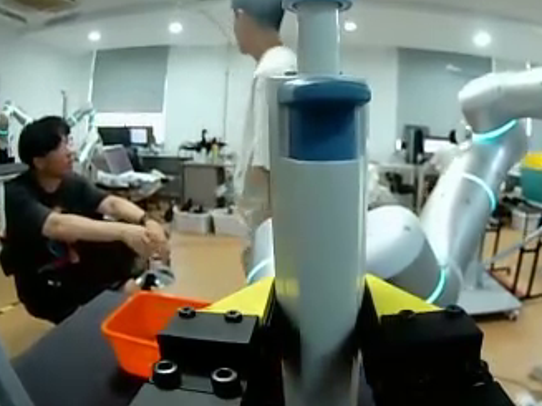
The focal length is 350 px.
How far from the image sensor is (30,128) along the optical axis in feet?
3.695

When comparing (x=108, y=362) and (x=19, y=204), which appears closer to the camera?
(x=108, y=362)

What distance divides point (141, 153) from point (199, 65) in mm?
1661

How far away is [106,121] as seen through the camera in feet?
18.481

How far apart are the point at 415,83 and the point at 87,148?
15.029ft

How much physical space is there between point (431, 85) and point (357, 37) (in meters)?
1.452

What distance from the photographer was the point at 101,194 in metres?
1.433

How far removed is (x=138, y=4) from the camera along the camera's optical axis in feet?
11.333

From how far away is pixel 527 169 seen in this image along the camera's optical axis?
80.18 inches

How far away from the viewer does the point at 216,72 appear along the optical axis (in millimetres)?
5184

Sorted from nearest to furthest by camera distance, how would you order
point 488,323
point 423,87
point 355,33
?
point 488,323 < point 355,33 < point 423,87

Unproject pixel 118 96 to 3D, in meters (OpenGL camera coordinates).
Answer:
(-2.719, 1.739, -5.559)

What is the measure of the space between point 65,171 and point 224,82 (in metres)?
4.314

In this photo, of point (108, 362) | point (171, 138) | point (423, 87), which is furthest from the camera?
point (171, 138)

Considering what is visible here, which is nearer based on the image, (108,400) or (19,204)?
(108,400)

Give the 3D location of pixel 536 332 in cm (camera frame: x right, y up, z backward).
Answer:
(156.3, -88.3, -160.9)

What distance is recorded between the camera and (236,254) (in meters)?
3.269

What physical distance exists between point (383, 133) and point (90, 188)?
4.530 metres

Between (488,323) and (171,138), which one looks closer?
(488,323)

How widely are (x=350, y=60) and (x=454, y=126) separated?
197.1 cm

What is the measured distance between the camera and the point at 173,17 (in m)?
3.824

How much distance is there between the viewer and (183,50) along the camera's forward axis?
17.085 feet

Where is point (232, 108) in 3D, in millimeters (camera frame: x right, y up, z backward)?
(-600, 1426, -5235)
